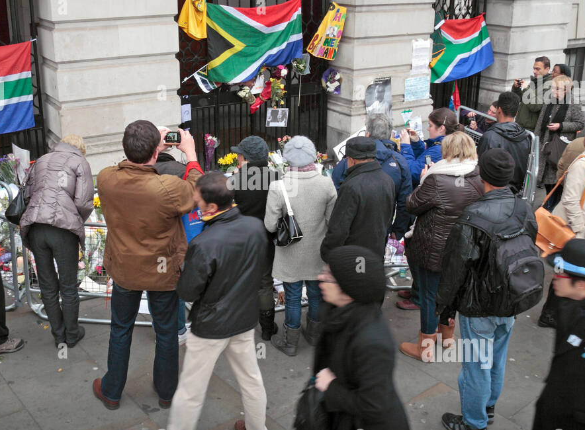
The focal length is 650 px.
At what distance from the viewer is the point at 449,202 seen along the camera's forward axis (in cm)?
537

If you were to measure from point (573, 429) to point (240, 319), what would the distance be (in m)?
1.98

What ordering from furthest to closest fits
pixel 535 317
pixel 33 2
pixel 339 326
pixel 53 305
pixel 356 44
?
pixel 356 44 → pixel 33 2 → pixel 535 317 → pixel 53 305 → pixel 339 326

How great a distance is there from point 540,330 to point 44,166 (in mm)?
4967

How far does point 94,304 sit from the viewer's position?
6802 mm

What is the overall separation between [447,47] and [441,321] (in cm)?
756

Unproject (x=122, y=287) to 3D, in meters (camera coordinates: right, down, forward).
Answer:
(-1.24, 0.53, 4.65)

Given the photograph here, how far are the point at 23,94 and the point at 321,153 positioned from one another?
5238 mm

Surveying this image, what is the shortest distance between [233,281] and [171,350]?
1132mm

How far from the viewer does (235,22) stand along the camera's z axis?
9.52m

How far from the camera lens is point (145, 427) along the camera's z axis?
15.8ft

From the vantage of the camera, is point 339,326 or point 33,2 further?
point 33,2

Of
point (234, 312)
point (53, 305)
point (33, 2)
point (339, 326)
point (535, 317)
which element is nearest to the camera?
point (339, 326)

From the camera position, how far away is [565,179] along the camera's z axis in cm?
625

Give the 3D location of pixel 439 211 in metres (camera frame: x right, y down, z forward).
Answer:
(1.21, -0.03, 5.44)

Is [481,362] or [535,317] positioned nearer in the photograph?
[481,362]

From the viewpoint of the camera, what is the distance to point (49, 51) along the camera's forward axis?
8275 mm

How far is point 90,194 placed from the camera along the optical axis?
18.1ft

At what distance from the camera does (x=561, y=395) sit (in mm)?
3438

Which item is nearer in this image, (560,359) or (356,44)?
(560,359)

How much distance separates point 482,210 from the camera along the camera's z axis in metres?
4.50

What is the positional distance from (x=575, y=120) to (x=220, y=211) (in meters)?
6.98

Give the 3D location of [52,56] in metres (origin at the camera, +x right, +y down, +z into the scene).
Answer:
(-3.10, -2.05, 8.23)
